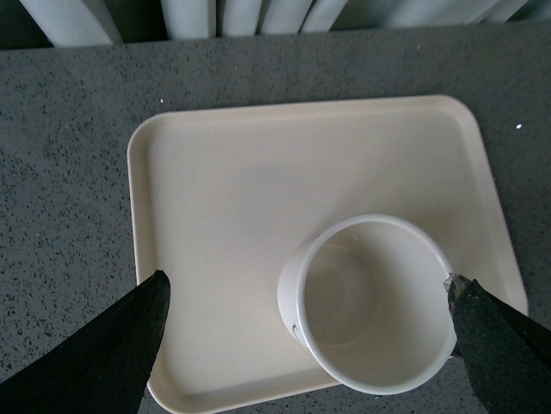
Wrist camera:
What's the z-distance of pixel (x=255, y=168) from the camera?
A) 17.6 in
B) 45.0 in
C) 11.0 in
D) 28.2 in
C

For this photo, is pixel (x=27, y=335) or pixel (x=42, y=97) closer to the camera?
A) pixel (x=27, y=335)
B) pixel (x=42, y=97)
A

I'd like the distance from the camera to pixel (x=514, y=332).
A) 3.0 in
B) 4.7 in
A

Which has the larger depth value, pixel (x=342, y=231) or pixel (x=45, y=260)?
A) pixel (x=45, y=260)
B) pixel (x=342, y=231)
A

Compute the depth of pixel (x=421, y=254) in camera coordinates.
A) 8.2 in
B) 18.1 in
C) 3.7 in
D) 39.8 in
A

What's the distance between pixel (x=255, y=168) and pixel (x=421, y=254)?
A) 5.6 in
B) 15.3 in
C) 9.2 in
A

